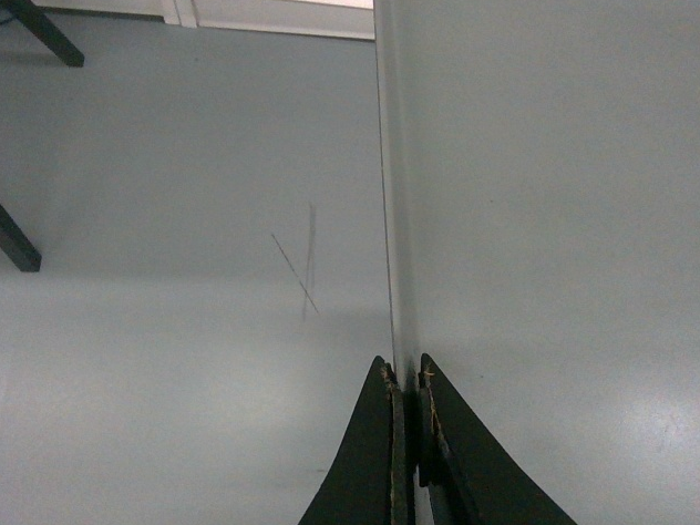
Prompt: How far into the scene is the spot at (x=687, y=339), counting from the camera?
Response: 0.118 meters

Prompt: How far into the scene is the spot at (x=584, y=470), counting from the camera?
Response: 0.101 meters

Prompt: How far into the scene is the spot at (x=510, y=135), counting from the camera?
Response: 0.134 meters

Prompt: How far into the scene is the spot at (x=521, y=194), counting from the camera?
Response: 0.127 meters

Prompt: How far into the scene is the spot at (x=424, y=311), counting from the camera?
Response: 0.115 meters

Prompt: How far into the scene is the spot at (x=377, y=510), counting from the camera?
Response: 0.060 meters

